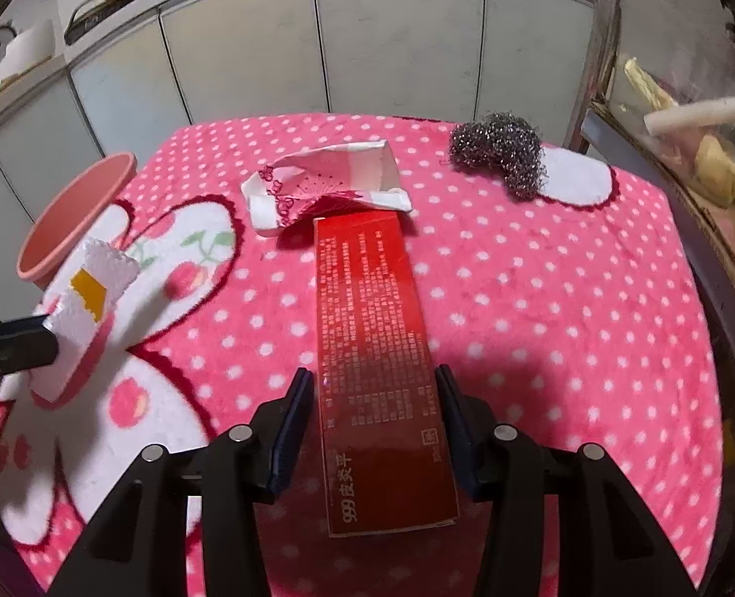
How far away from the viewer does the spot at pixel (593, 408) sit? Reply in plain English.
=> Seen from the camera, the spot at pixel (593, 408) lies at a depth of 0.109 m.
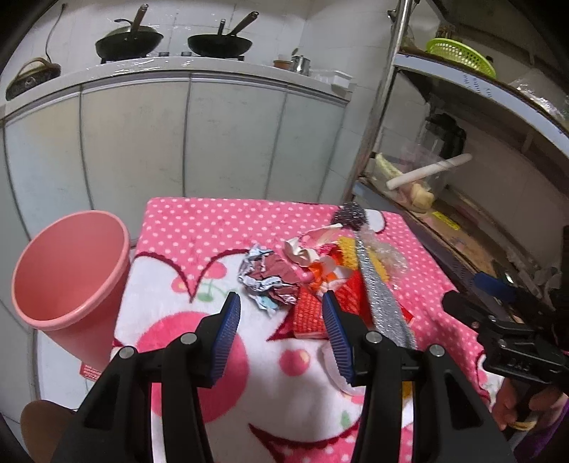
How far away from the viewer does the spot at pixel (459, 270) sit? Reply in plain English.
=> Seen from the camera, the spot at pixel (459, 270) lies at a depth of 0.371 m.
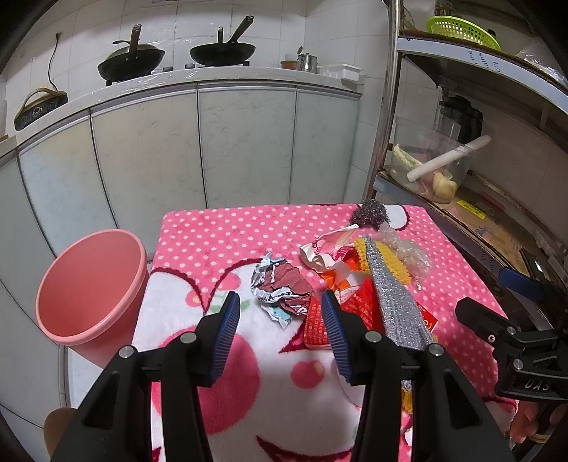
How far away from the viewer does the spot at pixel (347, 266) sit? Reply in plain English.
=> Seen from the camera, the spot at pixel (347, 266) lies at a depth of 0.210 m.
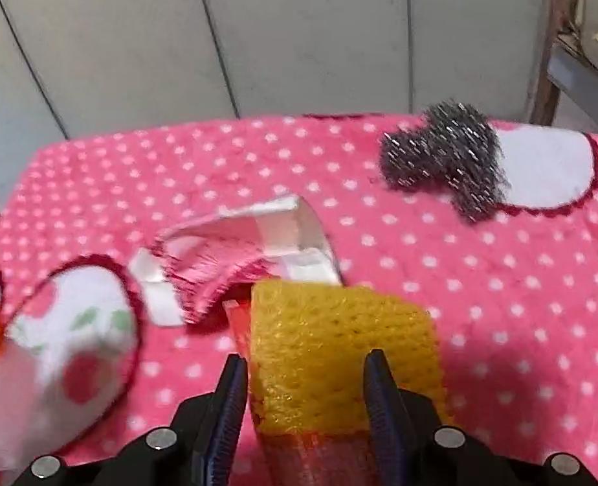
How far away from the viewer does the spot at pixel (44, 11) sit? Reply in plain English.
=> Seen from the camera, the spot at pixel (44, 11) lies at a depth of 0.564 m.
